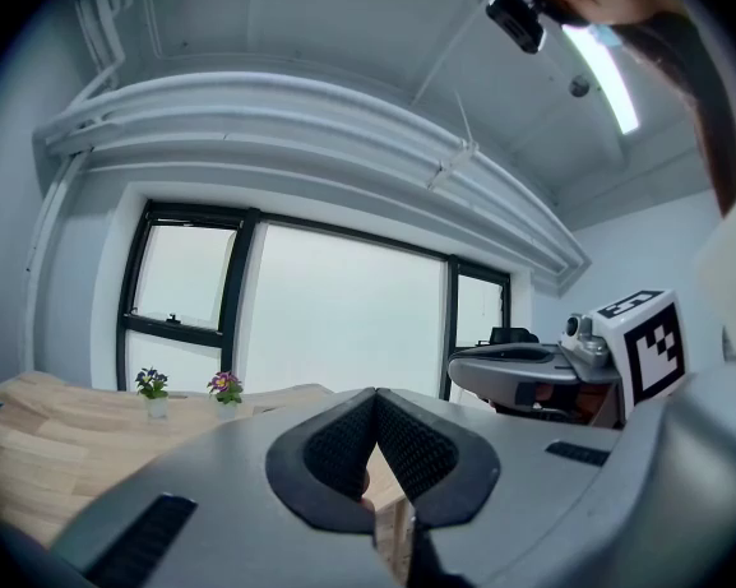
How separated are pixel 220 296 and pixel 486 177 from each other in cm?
181.3

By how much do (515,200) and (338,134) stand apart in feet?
3.958

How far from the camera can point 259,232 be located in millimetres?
1202

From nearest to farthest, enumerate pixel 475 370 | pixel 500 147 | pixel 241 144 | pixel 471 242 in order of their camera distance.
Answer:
1. pixel 475 370
2. pixel 241 144
3. pixel 471 242
4. pixel 500 147

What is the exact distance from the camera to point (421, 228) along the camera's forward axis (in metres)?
1.250

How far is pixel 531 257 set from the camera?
174.7 centimetres

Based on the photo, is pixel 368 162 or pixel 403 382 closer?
pixel 368 162

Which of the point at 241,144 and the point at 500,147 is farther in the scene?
the point at 500,147

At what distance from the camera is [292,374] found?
46.83 inches

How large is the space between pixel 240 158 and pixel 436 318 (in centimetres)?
184.5

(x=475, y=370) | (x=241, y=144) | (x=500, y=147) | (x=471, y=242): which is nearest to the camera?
(x=475, y=370)

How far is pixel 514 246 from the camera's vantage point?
1628 millimetres

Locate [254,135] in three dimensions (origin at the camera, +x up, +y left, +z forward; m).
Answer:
(0.811, 0.579, 0.740)

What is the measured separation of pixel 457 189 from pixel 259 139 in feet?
3.940

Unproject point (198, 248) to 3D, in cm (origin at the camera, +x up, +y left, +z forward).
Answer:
(31.8, 115.3, 104.9)

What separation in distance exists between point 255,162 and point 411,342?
165.8 centimetres

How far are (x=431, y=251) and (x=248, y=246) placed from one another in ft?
4.602

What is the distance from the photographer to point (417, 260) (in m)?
1.590

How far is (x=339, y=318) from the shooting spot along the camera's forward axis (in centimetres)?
133.1

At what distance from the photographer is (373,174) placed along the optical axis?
3.594 ft

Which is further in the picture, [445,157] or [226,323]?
[226,323]

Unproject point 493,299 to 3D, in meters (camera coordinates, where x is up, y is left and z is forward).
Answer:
(-0.050, -1.333, 1.841)

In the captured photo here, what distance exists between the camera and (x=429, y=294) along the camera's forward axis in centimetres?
159.4
